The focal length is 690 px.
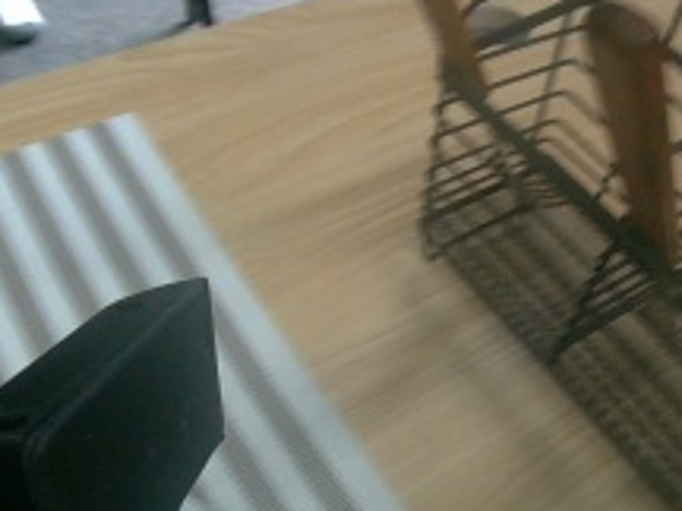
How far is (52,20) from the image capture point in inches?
59.11

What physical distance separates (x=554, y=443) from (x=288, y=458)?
0.367ft

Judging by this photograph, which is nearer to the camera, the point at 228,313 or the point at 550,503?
the point at 550,503

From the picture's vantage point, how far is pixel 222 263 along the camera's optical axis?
34.7cm

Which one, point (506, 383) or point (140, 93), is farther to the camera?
point (140, 93)

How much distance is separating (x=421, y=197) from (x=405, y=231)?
0.088 ft

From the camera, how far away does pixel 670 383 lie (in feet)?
0.97

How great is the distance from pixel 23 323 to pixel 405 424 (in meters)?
0.17

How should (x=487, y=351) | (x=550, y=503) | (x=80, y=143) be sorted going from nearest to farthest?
(x=550, y=503) < (x=487, y=351) < (x=80, y=143)

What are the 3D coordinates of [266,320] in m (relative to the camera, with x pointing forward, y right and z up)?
(0.325, -0.033, -0.030)

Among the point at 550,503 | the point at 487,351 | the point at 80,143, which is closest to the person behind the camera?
the point at 550,503

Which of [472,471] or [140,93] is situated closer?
[472,471]

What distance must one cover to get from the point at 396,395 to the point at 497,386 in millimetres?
46

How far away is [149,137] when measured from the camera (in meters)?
0.41

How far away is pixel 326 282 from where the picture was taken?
0.34m

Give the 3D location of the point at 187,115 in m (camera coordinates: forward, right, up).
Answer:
(0.416, -0.085, 0.080)

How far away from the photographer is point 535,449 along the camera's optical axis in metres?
0.28

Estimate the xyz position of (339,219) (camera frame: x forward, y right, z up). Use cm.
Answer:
(36.5, 0.1, 1.9)

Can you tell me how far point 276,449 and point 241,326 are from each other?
64mm

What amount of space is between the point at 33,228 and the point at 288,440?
171 millimetres

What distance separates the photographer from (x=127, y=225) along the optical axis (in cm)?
36.3

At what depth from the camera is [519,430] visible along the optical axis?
286mm

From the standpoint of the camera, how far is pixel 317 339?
0.32 meters
